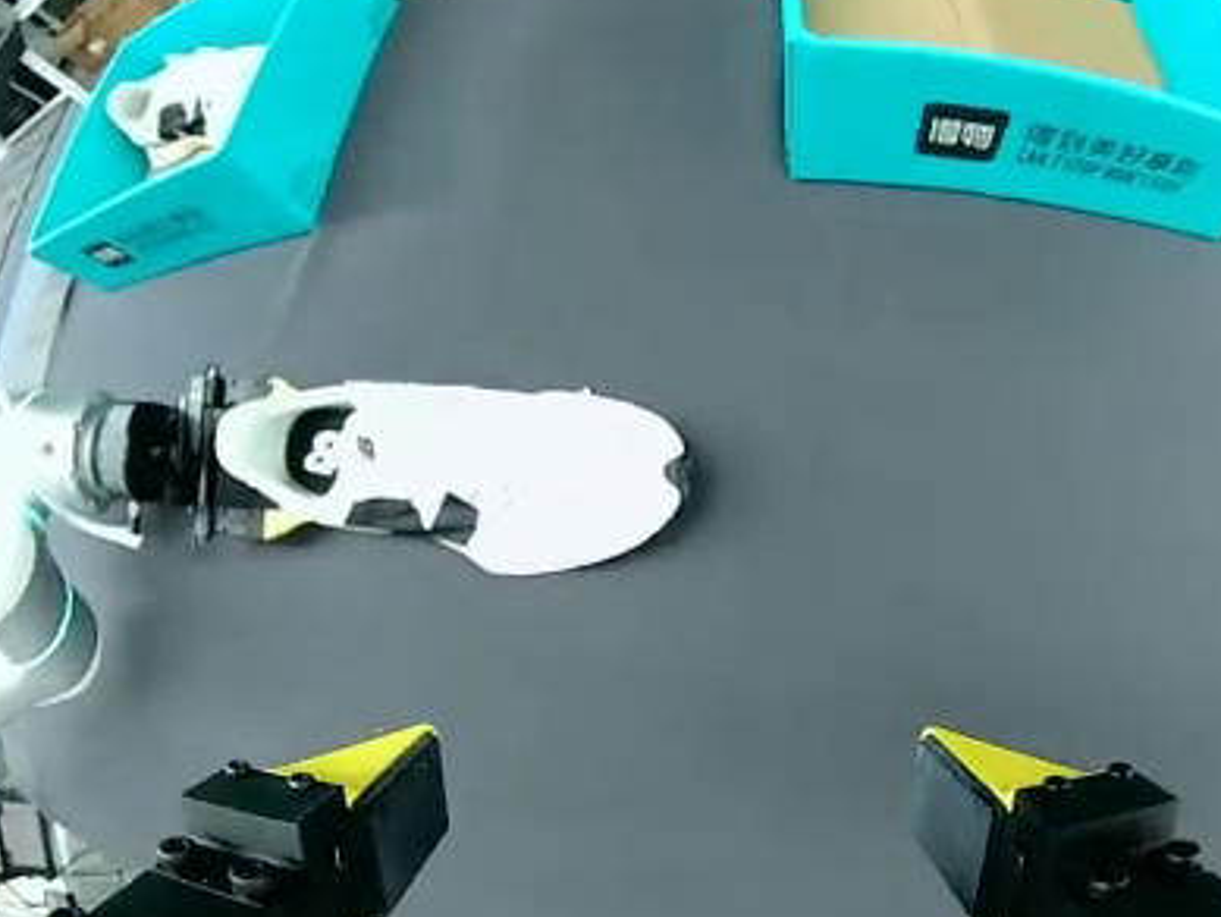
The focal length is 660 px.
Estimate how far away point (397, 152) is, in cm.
47.5
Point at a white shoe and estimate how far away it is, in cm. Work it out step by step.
Pixel: (532, 482)
Opposite edges: (447, 545), (455, 388)
Size in the image = √((455 - 447)² + (545 - 388)²) = 157 px
True size ≈ 9.1 cm
Distance from the camera = focal length · true size / size in the image = 660 · 9.1 / 157 = 38.3 cm
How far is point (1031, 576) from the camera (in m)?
0.373
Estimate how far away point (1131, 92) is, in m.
0.263
